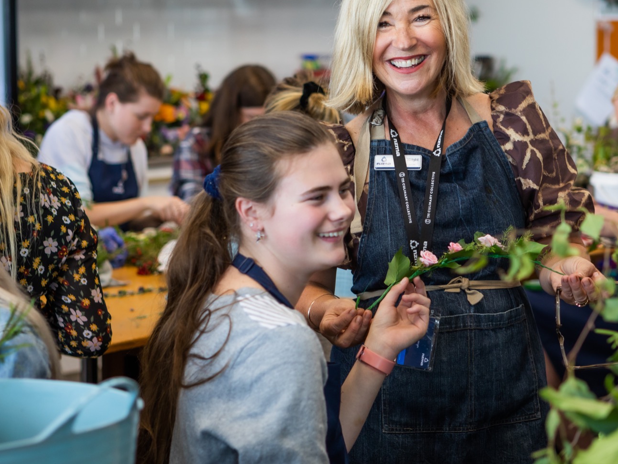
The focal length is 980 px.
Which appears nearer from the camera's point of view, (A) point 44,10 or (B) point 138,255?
(B) point 138,255

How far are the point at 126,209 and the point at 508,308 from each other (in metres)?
2.13

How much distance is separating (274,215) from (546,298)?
223 centimetres

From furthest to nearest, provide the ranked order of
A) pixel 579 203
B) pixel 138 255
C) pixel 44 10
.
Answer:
pixel 44 10 > pixel 138 255 > pixel 579 203

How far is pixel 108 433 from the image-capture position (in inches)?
37.6

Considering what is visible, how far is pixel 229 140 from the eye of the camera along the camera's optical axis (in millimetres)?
1699

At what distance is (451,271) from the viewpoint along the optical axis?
6.25ft

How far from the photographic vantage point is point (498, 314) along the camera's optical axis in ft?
6.22

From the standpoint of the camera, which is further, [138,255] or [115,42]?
[115,42]

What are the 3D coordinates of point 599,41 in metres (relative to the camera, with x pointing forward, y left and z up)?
(6.08, -1.84, 1.21)

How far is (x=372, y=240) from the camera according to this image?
1922 mm

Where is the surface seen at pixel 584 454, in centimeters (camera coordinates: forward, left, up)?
(92, -26, -21)

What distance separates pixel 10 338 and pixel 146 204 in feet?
8.30

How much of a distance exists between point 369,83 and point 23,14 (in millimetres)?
3973

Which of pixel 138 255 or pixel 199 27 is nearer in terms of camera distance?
pixel 138 255

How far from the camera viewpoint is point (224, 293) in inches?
61.4

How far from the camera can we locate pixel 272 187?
1595 mm

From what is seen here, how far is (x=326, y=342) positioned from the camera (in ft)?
8.17

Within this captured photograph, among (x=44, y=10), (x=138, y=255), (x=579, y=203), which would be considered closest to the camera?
(x=579, y=203)

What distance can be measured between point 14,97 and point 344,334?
2.53 metres

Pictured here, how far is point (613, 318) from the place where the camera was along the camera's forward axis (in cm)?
100

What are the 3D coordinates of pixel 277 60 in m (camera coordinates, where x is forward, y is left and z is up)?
(6.39, 0.21, 1.12)

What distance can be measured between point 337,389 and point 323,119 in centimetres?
135
